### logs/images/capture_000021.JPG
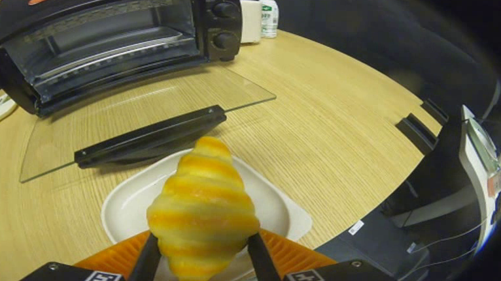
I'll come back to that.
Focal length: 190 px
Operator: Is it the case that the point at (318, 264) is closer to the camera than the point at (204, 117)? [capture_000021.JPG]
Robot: Yes
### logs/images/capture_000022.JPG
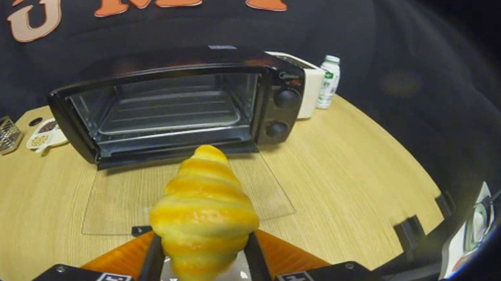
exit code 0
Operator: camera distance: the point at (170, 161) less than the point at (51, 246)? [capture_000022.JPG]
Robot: No
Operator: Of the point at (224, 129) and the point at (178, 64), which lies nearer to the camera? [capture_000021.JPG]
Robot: The point at (224, 129), it seems.
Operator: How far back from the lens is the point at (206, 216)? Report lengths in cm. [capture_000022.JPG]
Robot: It's about 11.2 cm away.
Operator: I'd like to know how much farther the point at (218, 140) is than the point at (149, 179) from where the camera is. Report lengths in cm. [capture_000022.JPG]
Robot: 6.7 cm more distance.
